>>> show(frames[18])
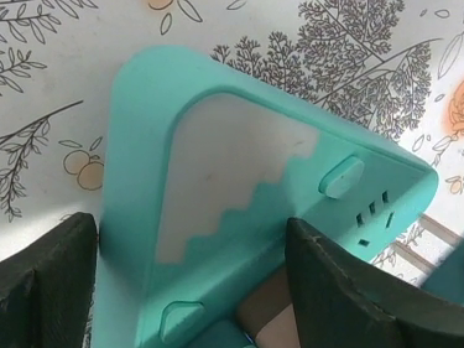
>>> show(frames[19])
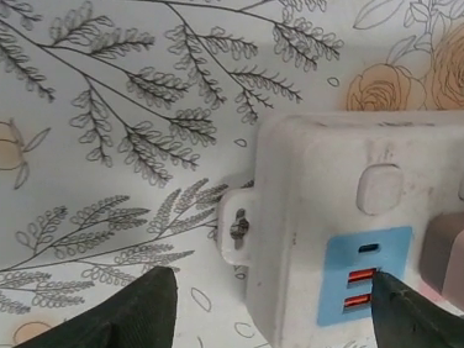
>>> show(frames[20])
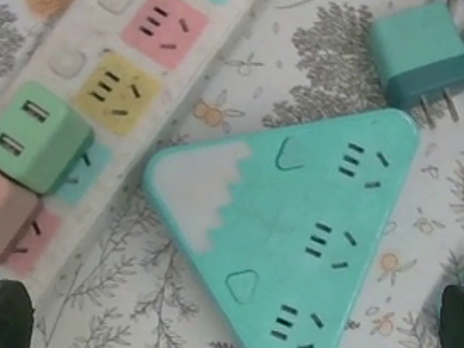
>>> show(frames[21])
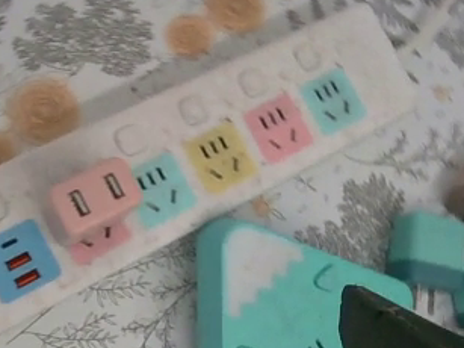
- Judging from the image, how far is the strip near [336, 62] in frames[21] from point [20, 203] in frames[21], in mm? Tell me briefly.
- My estimate is 211mm.
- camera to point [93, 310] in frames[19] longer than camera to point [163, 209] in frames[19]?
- no
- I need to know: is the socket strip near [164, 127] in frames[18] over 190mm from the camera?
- no
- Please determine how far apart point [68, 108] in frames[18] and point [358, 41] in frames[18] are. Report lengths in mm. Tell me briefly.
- My estimate is 114mm.
